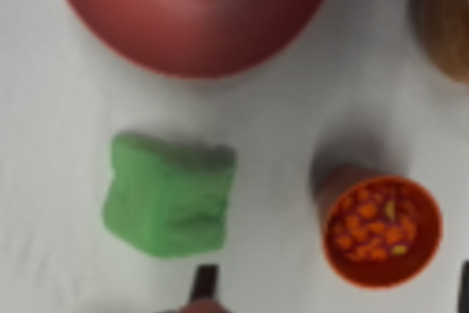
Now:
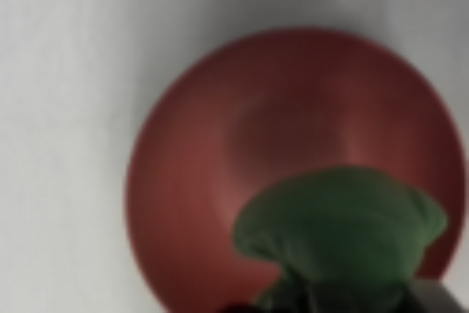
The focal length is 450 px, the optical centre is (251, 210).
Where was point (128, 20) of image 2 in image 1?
out of view
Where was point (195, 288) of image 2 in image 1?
[100, 6]
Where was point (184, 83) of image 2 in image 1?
out of view
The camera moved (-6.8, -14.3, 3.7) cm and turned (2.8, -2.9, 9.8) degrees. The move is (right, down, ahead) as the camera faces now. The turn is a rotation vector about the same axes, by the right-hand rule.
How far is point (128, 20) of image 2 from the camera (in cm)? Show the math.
In image 1: out of view, so can't triangulate
Depth ~ 26.2 cm
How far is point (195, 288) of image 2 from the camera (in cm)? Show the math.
In image 1: (100, 6)
Lens distortion: small
Corrected for the turn = (100, 6) rotated by (-2.8, 2.9, -9.8) degrees = (98, 61)
Shift in y = 61 - 288 = -227 px
Pixels from centre = 61 - 210 = -149 px
Depth = (focal length * move down - pixels from centre * move ahead) / shift = (450 * (-14.3) - (-149) * 3.7) / (-227) = (-6435 - (-551.3)) / (-227) = -5883.7 / (-227) = 25.9 cm
